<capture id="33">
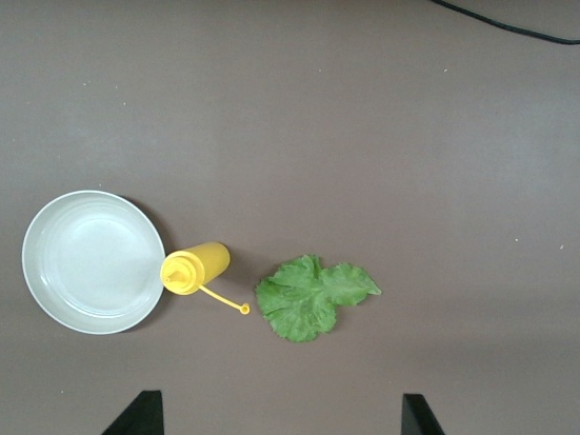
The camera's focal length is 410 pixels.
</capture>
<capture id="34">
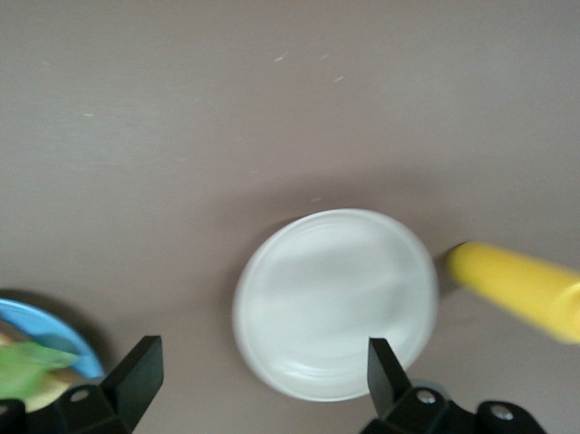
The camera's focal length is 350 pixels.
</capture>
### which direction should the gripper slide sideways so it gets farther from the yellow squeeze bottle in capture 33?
Right.

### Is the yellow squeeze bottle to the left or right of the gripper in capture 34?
Right.

